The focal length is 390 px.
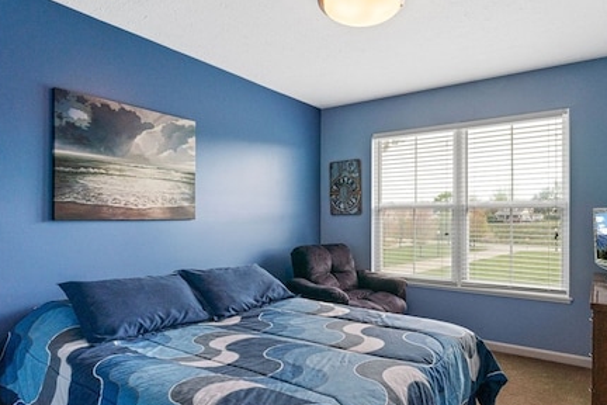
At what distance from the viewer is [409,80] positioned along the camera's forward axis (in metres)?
3.80

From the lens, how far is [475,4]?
7.79 ft

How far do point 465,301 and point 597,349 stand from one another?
185 cm

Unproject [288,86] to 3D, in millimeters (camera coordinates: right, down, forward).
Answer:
(-134, -1183, 4075)

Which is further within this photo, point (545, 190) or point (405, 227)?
point (405, 227)

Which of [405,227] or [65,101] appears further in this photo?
[405,227]

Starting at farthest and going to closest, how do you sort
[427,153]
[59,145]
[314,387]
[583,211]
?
1. [427,153]
2. [583,211]
3. [59,145]
4. [314,387]

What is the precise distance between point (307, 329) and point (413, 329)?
0.61 m

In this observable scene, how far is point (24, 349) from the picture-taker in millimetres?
2209

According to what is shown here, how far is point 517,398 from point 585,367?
95 centimetres

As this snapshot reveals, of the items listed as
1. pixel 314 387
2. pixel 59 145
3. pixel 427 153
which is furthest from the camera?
pixel 427 153

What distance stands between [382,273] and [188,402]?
317 centimetres

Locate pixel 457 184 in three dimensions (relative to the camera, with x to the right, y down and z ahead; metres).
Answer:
(1.57, -0.18, 3.88)

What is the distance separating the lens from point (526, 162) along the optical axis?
11.5 feet

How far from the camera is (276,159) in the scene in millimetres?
4238

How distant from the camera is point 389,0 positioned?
2126mm

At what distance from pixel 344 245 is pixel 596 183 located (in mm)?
2475

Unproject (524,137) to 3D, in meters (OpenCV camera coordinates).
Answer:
(2.06, -0.61, 3.50)

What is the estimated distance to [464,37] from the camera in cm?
282

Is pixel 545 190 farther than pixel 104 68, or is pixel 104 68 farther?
pixel 545 190

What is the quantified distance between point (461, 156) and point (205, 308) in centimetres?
277

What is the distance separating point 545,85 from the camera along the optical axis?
334cm

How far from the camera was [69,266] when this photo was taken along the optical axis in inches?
105
